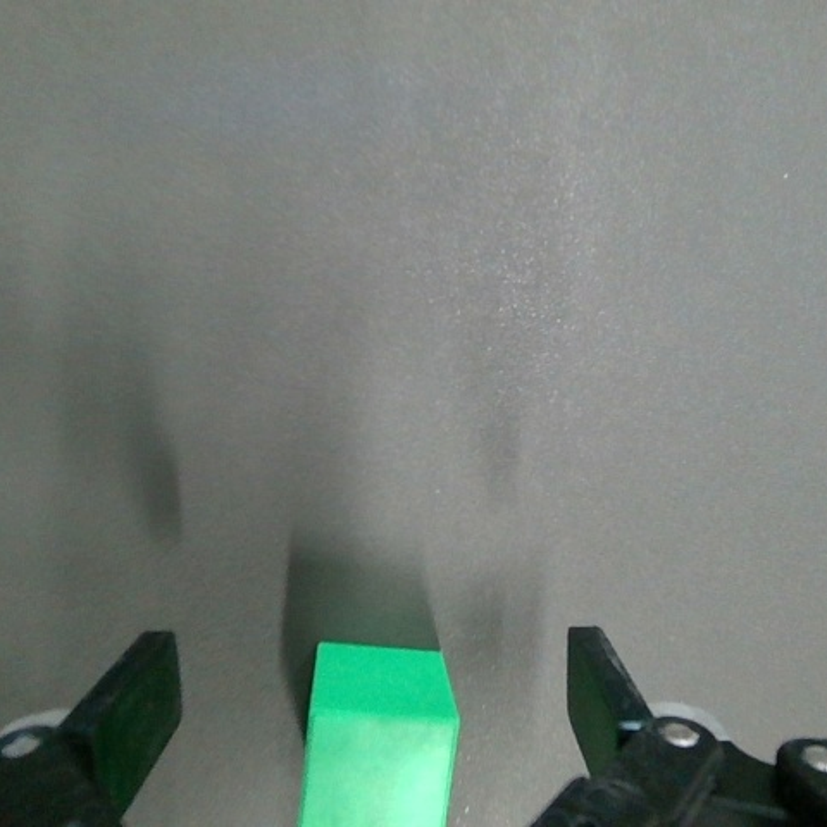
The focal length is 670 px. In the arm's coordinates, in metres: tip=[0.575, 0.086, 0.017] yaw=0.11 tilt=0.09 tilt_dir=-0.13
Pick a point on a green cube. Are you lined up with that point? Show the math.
Green cube: pixel (383, 710)
Spot straight below the gripper: (375, 673)
Gap right in the picture ≈ 0.002 m
Gap up in the picture ≈ -0.004 m
Picture right, in the arm's axes = (cos(yaw), sin(yaw)) = (cos(0.11), sin(0.11)) = (0.994, 0.110)
Picture up, in the arm's axes = (-sin(yaw), cos(yaw)) = (-0.110, 0.994)
Move = gap right * picture right + gap up * picture up = 0.002 * (0.994, 0.110) + (-0.004) * (-0.110, 0.994) = (0.002, -0.004) m
Goal = tip + move = (0.575, 0.086) + (0.002, -0.004) = (0.577, 0.082) m
Length of the move = sqrt(0.002^2 + (-0.004)^2) = 0.004 m
Lined up (within 0.02 m)? 0.004 < 0.02, so yes
